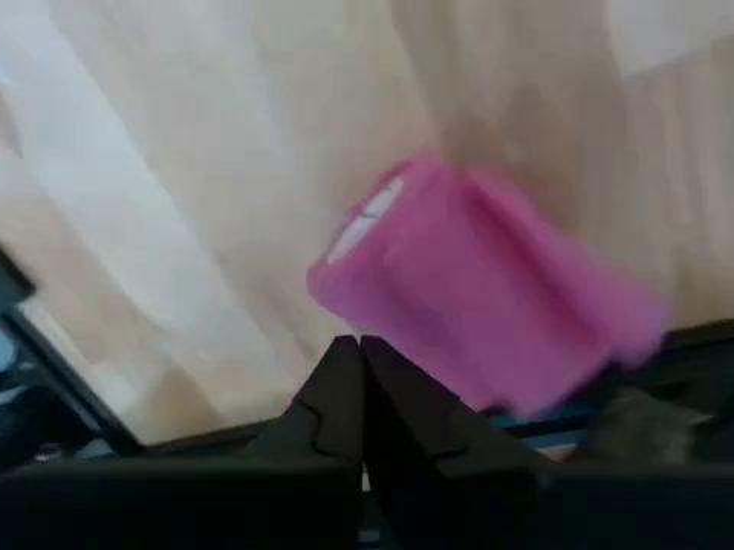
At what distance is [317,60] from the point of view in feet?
0.46

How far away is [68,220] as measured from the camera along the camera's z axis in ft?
0.61

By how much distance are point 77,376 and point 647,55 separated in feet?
0.87

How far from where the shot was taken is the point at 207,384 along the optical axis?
0.23 meters

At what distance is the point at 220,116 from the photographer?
153mm

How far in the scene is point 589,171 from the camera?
0.484 ft

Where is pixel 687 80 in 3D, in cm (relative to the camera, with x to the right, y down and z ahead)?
(7.9, -4.9, 13.2)

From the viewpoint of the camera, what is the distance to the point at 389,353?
9.1 centimetres

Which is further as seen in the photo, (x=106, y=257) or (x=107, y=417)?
(x=107, y=417)

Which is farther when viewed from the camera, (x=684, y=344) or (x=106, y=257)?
(x=106, y=257)

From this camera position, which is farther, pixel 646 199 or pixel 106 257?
pixel 106 257

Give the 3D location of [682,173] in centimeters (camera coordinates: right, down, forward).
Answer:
(8.6, -2.8, 14.4)

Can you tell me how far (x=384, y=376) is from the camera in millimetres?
83

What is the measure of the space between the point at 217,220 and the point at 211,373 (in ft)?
0.27

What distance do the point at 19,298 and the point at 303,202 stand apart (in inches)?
5.55

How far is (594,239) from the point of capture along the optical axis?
0.16 m

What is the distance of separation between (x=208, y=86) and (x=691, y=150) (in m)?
0.14

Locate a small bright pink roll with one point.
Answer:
[487, 312]
